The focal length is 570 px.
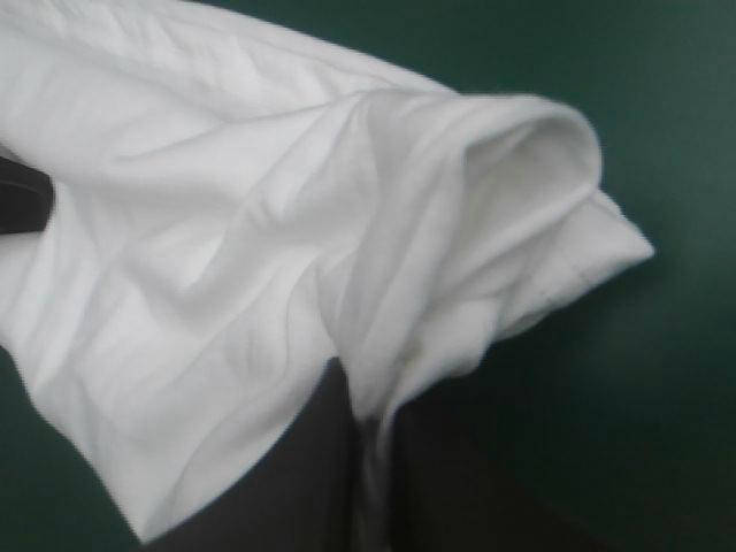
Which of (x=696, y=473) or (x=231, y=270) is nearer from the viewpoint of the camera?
(x=696, y=473)

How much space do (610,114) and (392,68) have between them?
0.191ft

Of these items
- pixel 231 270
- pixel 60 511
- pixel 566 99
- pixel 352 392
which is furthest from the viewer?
pixel 60 511

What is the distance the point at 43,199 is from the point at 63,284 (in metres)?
0.04

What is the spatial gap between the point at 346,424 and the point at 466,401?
58mm

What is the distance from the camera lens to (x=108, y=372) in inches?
7.70

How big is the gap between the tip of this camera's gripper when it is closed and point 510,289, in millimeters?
39

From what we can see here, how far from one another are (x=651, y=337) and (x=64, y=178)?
210mm

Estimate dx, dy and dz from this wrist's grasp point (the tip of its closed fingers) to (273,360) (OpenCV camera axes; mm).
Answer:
(-28, -1, 37)

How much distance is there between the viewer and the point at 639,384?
12.2cm

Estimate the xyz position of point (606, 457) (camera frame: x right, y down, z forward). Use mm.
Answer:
(52, 45, 124)

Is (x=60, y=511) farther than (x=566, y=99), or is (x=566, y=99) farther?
(x=60, y=511)

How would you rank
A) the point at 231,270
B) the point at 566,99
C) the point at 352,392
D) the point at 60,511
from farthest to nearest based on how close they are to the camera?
the point at 60,511 > the point at 231,270 > the point at 566,99 > the point at 352,392

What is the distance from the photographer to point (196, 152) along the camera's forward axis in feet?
0.59

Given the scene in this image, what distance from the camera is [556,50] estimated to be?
134 millimetres

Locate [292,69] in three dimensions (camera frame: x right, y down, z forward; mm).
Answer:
(-23, -56, 179)

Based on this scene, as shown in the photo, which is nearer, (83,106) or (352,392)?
(352,392)

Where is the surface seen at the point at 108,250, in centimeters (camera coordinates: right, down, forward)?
(-9.5, 0.0, 21.1)

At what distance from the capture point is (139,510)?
0.18 m

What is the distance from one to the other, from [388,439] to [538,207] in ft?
0.20

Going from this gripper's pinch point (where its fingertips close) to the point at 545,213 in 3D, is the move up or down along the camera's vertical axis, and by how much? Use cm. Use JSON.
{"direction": "up", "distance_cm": 4.0}

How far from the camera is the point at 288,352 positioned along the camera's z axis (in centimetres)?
15.6

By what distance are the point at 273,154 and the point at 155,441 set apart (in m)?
0.10

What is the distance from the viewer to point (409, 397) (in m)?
0.10

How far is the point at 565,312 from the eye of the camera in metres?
0.13

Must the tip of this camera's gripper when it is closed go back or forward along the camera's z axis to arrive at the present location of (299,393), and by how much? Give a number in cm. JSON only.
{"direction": "forward", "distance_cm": 2.6}

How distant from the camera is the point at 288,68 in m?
0.18
